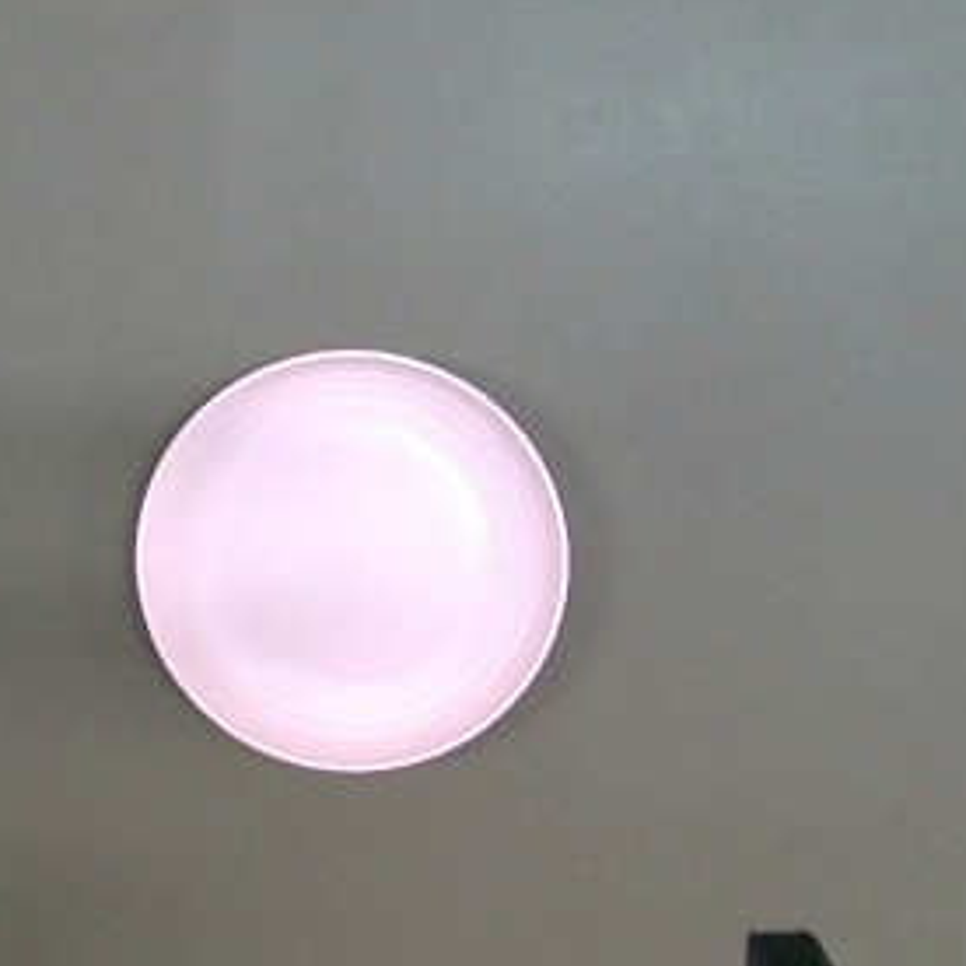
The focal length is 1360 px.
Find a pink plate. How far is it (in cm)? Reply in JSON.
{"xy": [348, 540], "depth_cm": 63.4}
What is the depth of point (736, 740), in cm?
65.7
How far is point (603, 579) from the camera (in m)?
0.644
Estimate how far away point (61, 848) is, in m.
0.667
